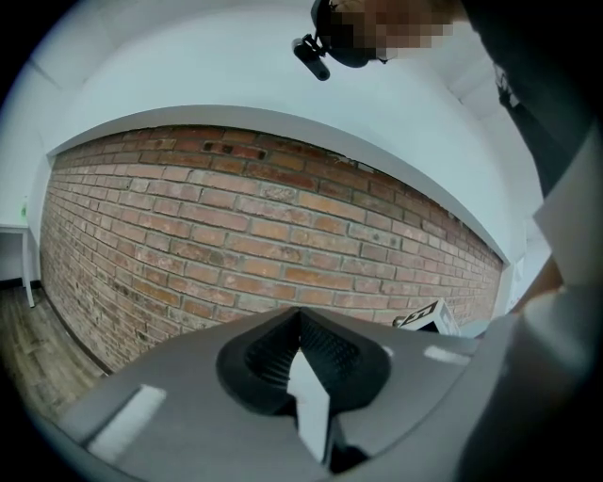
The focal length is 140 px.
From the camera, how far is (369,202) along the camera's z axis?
18.17 inches

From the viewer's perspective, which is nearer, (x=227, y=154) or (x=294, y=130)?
(x=294, y=130)

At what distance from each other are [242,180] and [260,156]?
0.097m

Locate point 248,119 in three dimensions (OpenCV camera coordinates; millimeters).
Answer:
(-142, -336, 306)

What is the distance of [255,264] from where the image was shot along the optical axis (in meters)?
0.403

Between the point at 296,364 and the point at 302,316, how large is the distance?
41.4 centimetres

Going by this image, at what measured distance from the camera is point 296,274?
0.422 meters

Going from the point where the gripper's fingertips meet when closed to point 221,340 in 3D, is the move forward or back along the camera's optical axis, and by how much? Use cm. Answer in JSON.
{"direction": "back", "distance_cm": 5.7}

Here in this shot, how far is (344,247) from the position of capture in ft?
1.463

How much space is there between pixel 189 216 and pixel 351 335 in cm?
49.3

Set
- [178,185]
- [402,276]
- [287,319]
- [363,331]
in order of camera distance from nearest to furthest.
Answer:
[363,331] → [287,319] → [178,185] → [402,276]

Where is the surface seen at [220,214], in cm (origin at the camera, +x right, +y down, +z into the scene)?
(-23.4, -8.1, 38.7)

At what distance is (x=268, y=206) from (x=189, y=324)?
1.548ft

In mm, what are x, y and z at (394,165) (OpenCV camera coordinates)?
(294, -239, 366)

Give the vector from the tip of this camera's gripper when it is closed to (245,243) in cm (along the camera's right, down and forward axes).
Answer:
(-16.7, -4.8, 28.9)

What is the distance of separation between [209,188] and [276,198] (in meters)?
0.213

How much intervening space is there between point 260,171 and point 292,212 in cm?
16.2

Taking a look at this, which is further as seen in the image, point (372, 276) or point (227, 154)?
point (372, 276)

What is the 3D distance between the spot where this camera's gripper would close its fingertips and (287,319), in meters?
0.027

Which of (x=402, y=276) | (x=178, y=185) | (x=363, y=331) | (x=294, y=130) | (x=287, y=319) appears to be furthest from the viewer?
(x=402, y=276)

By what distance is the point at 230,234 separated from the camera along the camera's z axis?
0.392 meters

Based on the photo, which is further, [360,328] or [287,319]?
[287,319]

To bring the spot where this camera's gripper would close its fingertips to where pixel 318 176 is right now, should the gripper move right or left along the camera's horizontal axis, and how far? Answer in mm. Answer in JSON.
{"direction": "right", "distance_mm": 53}

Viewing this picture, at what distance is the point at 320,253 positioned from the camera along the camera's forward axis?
43.3 cm

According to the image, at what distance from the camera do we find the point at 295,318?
0.096 metres

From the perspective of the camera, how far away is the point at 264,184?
40.7 centimetres

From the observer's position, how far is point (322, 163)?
1.426 ft
